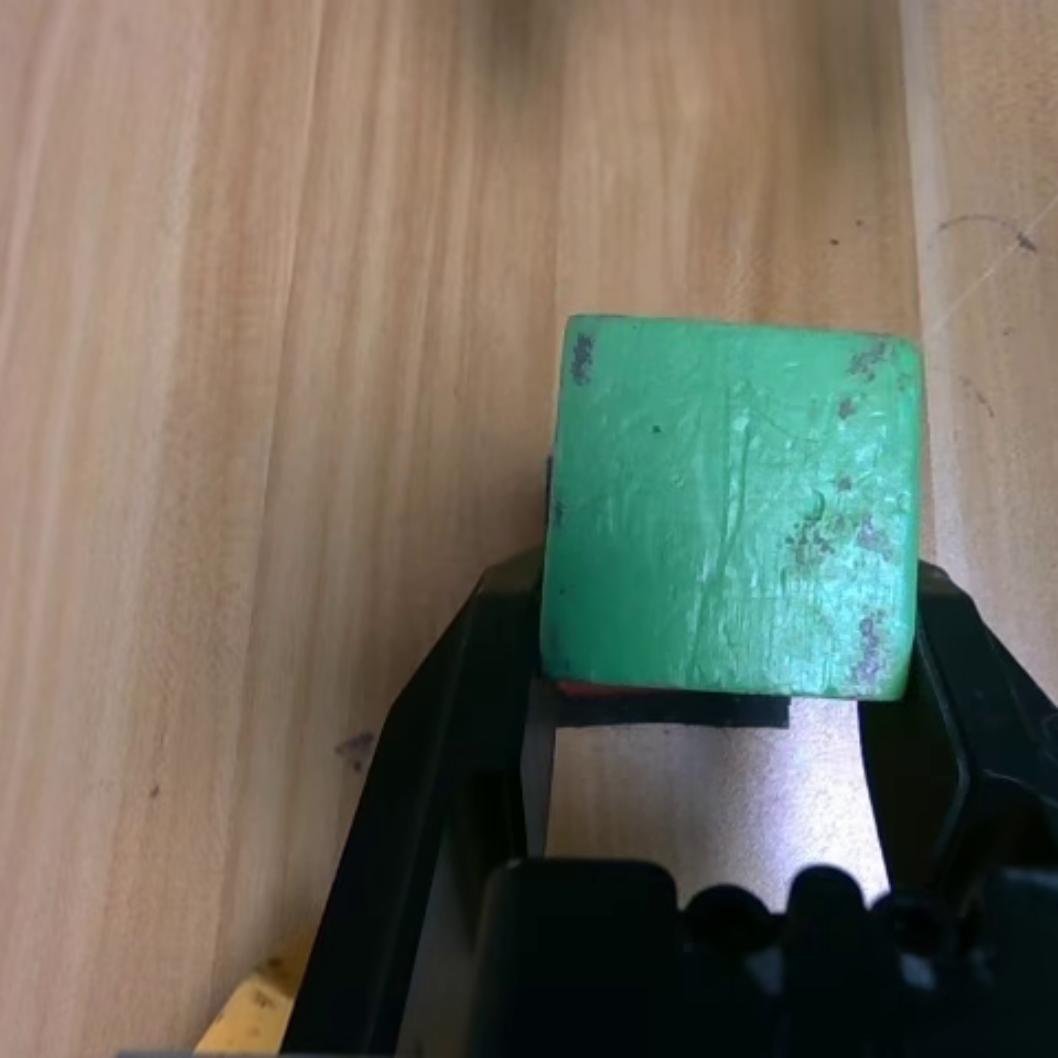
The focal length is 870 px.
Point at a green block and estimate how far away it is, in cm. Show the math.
Location: (732, 536)
Opposite edges: (548, 495), (920, 521)
Span in pixels = sqrt((920 - 548)^2 + (521 - 495)^2) = 373 px
Real span: about 3.9 cm
Distance = focal length * real span / span in pixels = 870 * 3.9 / 373 = 9.1 cm
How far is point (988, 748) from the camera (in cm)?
7.9
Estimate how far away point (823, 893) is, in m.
0.06
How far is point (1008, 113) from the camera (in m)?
0.20
